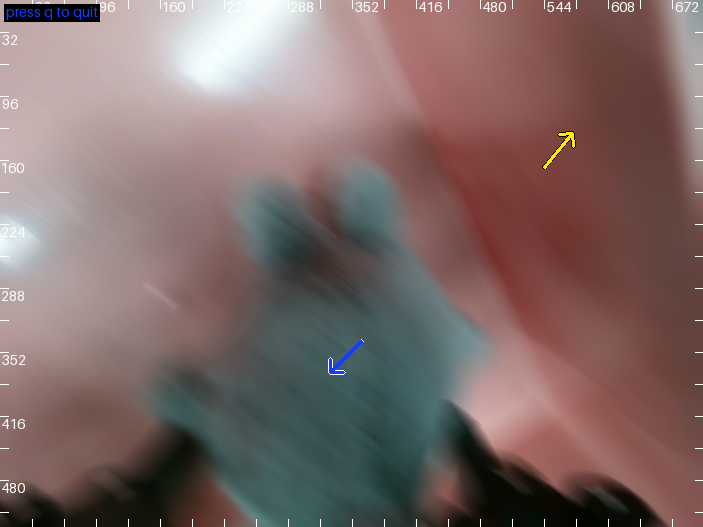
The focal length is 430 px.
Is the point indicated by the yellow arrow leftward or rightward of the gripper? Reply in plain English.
For alignment with the point indicated by the yellow arrow, the direction of travel is right.

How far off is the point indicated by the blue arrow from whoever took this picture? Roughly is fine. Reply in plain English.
The point indicated by the blue arrow appears at a camera distance of 11 cm.

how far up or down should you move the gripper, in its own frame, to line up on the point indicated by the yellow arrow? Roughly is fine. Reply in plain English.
In the wrist view, the vertical jog that puts the tool tip in line with the point indicated by the yellow arrow is 9 cm up.

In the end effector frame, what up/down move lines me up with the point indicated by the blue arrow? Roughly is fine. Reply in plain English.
From the hand camera's perspective, the point indicated by the blue arrow is offset from the gripper centerline by 4 cm up.

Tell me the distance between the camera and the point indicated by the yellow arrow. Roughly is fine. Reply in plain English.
The distance between the camera and the point indicated by the yellow arrow comes out to 8 cm.

